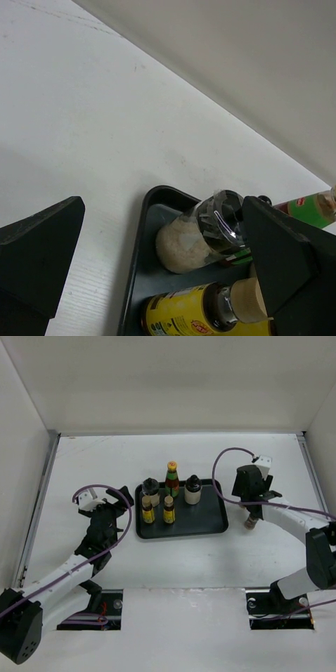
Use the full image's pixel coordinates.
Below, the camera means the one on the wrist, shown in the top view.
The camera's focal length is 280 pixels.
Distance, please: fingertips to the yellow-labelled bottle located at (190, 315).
Around 121 millimeters to the yellow-labelled bottle located at (190, 315).

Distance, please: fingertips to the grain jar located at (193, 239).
Around 138 millimeters to the grain jar located at (193, 239).

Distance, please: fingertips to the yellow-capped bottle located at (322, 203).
Around 199 millimeters to the yellow-capped bottle located at (322, 203).

